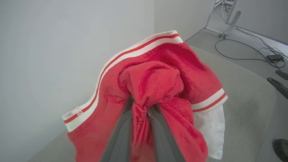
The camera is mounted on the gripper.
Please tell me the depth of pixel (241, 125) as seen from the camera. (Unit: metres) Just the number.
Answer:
0.353
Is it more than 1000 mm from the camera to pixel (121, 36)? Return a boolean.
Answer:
False
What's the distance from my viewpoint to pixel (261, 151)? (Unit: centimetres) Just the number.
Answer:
30.4
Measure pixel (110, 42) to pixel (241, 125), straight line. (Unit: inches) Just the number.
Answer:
23.4
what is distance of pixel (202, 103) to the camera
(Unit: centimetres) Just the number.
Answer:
11.9
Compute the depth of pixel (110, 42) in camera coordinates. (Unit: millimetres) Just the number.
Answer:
508
